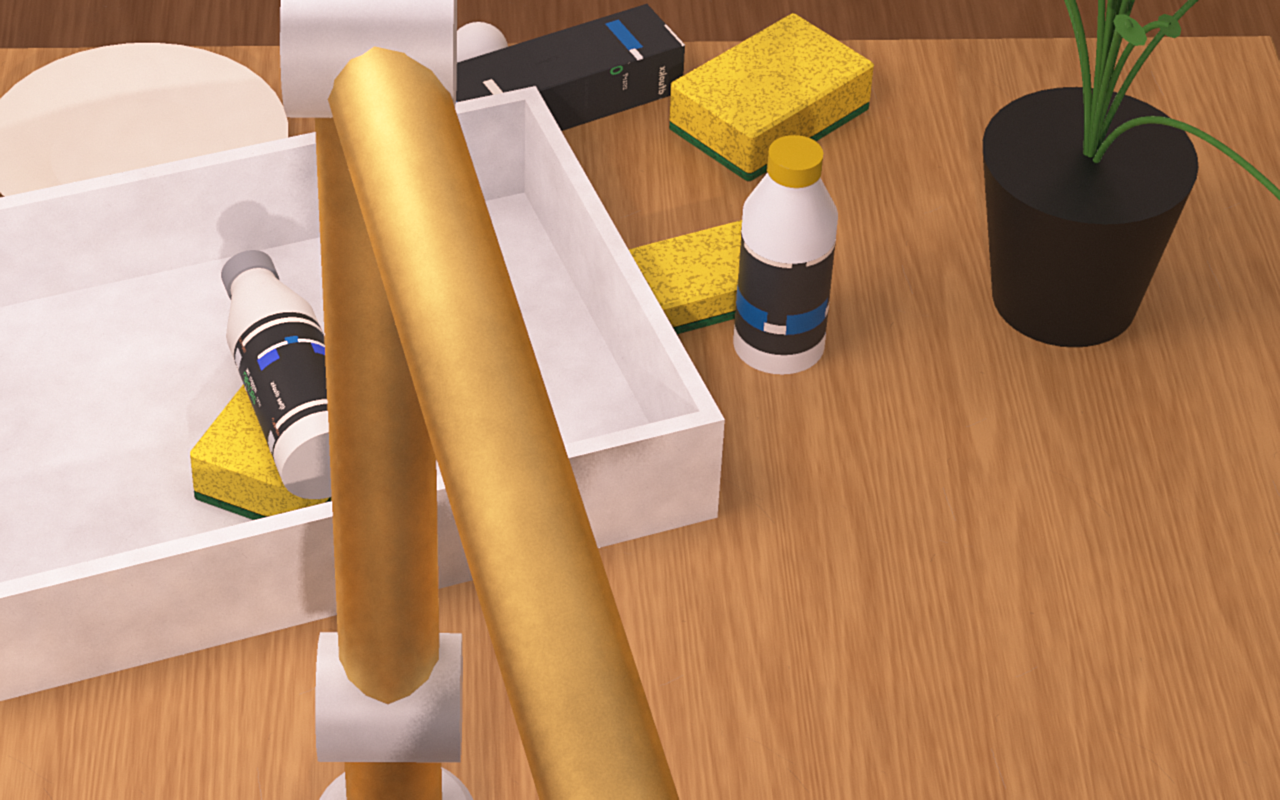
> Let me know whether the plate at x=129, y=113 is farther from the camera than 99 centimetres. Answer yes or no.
yes
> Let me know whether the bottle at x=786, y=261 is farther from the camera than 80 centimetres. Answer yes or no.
yes
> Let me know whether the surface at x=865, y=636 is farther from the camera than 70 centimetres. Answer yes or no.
yes
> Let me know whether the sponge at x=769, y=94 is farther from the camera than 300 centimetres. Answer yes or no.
no
